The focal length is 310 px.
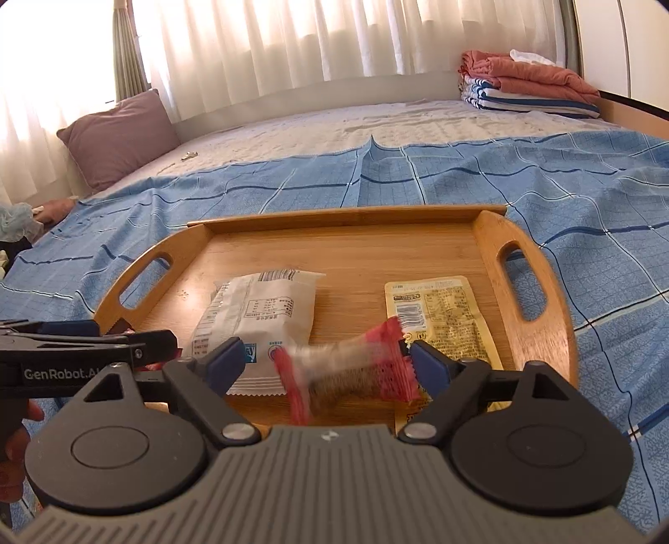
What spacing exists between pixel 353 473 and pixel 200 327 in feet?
0.56

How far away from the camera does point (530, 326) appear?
161 millimetres

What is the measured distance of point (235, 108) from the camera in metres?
1.43

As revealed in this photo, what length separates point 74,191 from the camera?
102.1cm

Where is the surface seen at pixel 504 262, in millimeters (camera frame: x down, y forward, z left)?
(-4, 228, -141)

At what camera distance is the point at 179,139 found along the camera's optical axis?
149.2cm

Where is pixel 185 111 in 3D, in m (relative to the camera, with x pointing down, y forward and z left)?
(-0.856, 1.439, 0.803)

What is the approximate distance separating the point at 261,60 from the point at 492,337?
1573 millimetres

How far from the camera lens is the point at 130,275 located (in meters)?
0.26

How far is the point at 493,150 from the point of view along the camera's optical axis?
1.525ft

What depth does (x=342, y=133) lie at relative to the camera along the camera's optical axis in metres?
0.83

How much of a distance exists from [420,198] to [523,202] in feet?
0.43

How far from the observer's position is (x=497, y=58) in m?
0.81

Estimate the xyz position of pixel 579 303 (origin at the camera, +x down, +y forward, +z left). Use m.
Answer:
(0.028, 0.184, -0.193)

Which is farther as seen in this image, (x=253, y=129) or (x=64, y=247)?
(x=253, y=129)

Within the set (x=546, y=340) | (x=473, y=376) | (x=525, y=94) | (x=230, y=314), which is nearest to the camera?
(x=473, y=376)

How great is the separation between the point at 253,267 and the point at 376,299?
0.415 ft

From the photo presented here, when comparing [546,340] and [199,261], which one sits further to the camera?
[199,261]

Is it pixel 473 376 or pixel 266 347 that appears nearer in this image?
pixel 473 376

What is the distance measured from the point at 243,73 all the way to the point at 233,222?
136.2 centimetres

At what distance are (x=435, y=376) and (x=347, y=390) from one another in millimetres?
45

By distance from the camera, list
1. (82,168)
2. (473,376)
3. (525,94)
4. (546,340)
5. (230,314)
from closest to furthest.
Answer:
(473,376) → (546,340) → (230,314) → (525,94) → (82,168)

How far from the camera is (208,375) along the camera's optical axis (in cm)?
9.6
